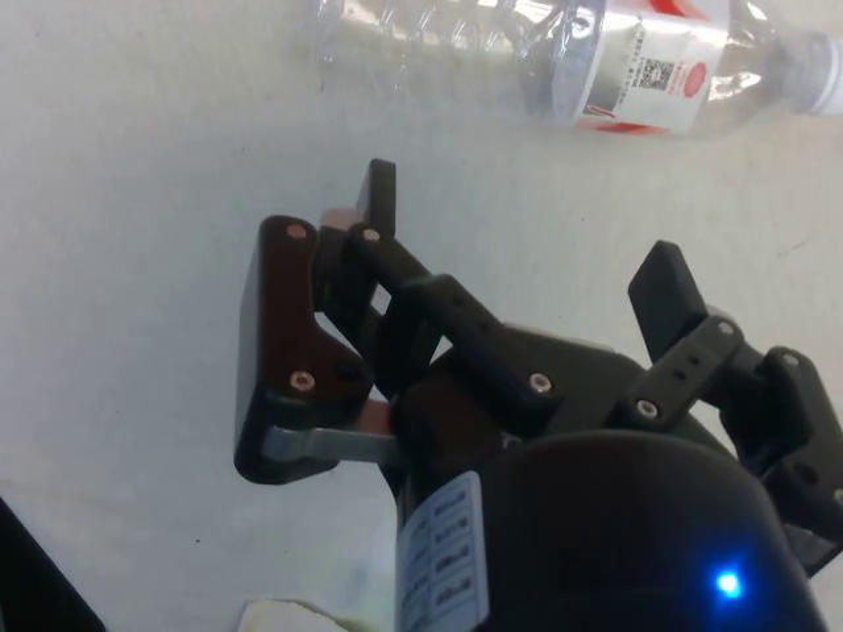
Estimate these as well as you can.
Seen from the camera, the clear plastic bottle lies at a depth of 0.306 meters.
